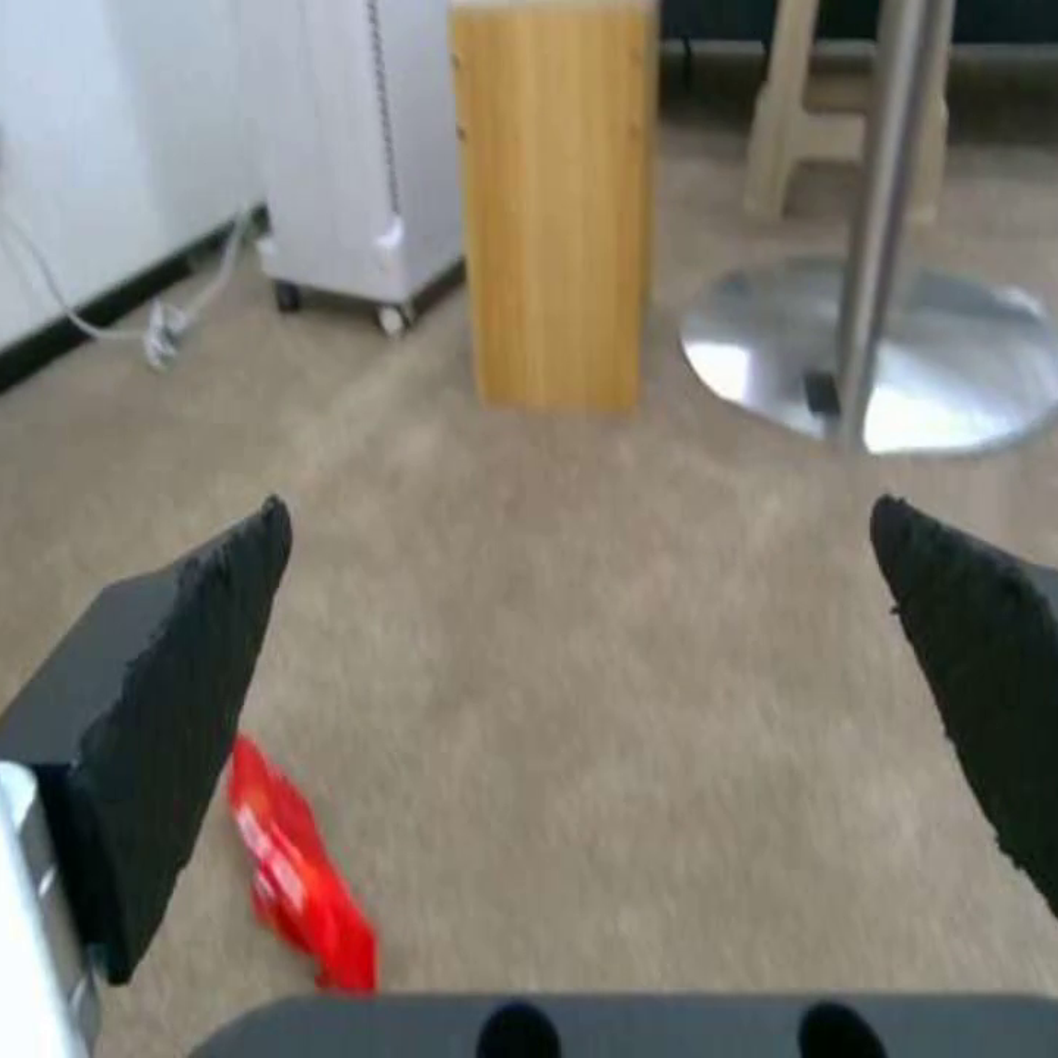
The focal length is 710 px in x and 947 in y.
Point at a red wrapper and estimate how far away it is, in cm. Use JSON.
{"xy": [303, 898], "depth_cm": 50.3}
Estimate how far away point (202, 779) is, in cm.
9.4
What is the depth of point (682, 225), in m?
1.530
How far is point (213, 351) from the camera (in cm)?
124.8
